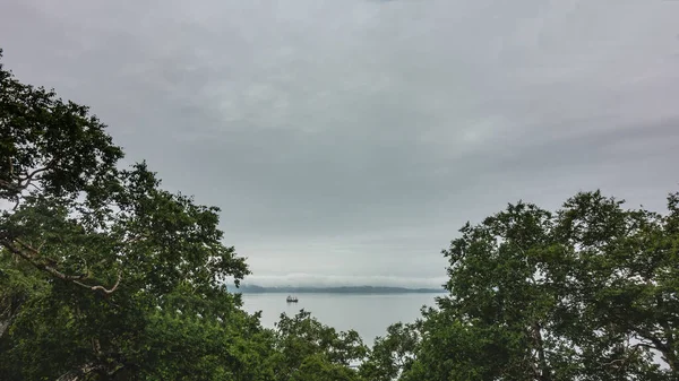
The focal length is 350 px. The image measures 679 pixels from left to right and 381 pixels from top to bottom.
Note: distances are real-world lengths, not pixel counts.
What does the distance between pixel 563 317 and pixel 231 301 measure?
52.0 feet

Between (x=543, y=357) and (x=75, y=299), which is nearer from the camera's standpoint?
(x=75, y=299)

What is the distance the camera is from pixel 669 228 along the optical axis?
50.8 ft

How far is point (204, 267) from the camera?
15.3 metres

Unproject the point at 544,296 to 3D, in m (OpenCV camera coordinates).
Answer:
(9.72, 5.03, 16.41)

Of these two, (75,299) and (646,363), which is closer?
(75,299)

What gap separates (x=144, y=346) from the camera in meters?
11.9

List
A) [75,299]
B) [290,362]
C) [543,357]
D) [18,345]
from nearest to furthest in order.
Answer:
[75,299] → [18,345] → [543,357] → [290,362]

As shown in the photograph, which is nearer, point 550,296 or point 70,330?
point 70,330

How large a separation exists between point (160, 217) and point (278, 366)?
14954 mm

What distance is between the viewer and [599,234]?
17750mm

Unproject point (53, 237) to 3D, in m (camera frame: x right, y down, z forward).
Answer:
(-8.50, 1.41, 10.31)

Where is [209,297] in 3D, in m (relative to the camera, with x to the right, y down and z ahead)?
(-5.70, 4.73, 15.27)

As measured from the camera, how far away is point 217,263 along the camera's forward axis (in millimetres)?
15727

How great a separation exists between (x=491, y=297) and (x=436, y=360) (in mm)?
4122

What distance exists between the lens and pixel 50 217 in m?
10.8

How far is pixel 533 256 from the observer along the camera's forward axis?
57.5 feet

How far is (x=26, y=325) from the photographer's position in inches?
509

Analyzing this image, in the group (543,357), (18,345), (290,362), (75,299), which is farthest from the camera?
(290,362)

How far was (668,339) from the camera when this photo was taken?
1420 cm

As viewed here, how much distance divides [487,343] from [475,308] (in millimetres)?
2199

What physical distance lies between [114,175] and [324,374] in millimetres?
15514

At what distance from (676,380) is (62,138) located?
2261cm
